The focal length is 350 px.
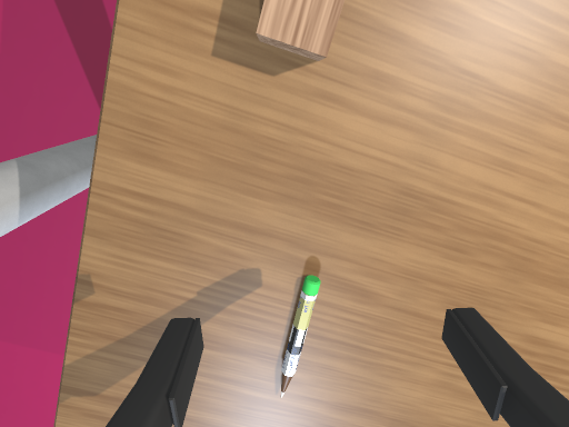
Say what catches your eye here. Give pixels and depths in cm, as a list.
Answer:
- block (300, 26): 14.4 cm
- pencil (299, 329): 22.3 cm

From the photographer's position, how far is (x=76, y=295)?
221 mm

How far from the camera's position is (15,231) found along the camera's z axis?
40.34 inches

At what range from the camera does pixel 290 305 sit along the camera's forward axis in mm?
227

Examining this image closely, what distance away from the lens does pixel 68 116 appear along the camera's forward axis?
0.916 m

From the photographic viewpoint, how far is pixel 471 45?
17.6 cm

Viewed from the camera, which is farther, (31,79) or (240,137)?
(31,79)

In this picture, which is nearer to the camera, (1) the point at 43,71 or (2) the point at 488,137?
(2) the point at 488,137

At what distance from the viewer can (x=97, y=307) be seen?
22.5cm

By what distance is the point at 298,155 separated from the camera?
193 mm

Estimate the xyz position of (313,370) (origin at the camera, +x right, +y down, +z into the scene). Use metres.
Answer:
(0.021, 0.110, 0.246)

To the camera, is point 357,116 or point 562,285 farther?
point 562,285

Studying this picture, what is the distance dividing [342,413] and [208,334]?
0.389 ft

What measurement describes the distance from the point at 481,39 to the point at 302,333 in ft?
0.622

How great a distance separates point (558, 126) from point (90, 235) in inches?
10.60

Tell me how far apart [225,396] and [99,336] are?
96mm

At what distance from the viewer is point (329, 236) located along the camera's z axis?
0.211 m

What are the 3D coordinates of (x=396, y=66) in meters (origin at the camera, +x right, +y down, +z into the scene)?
(0.057, -0.075, 0.179)
